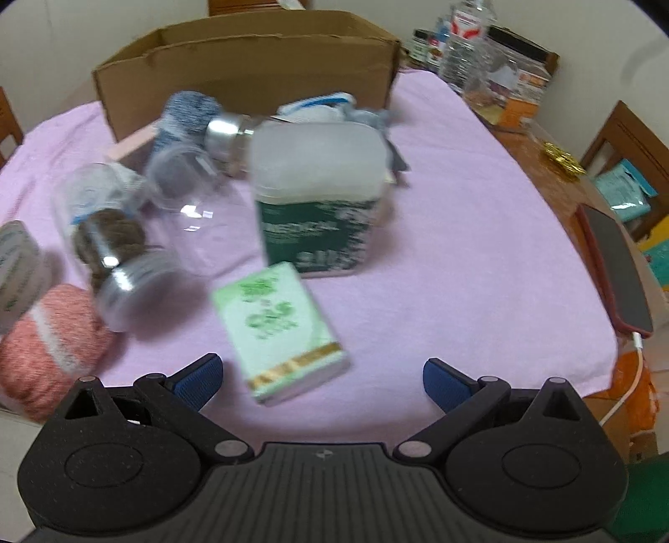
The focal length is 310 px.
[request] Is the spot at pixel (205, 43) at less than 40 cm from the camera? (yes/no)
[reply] Yes
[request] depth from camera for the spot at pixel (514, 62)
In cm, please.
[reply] 26.1 cm
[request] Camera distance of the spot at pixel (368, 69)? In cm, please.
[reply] 23.5 cm
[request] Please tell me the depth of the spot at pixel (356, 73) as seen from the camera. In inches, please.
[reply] 9.4 in
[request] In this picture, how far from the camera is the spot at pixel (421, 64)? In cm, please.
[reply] 48.4 cm
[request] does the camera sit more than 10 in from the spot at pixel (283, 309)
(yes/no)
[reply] No
